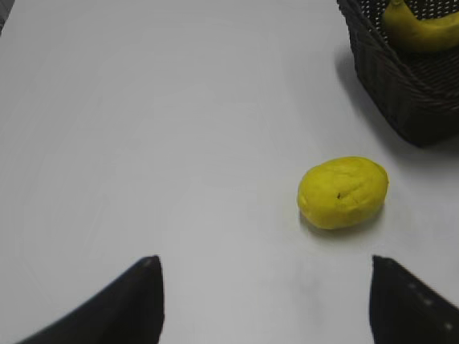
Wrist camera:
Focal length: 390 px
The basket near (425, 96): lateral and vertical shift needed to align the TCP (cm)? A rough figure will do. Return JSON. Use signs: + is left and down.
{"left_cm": -13, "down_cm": -2}
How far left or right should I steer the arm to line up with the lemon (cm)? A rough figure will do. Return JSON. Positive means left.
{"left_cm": -7}
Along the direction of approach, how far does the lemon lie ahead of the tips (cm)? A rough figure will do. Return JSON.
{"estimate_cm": 21}
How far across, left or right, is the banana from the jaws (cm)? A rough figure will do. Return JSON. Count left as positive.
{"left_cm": -20}
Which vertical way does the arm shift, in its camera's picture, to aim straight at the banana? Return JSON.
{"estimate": "up"}
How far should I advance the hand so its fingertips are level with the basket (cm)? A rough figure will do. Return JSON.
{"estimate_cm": 23}
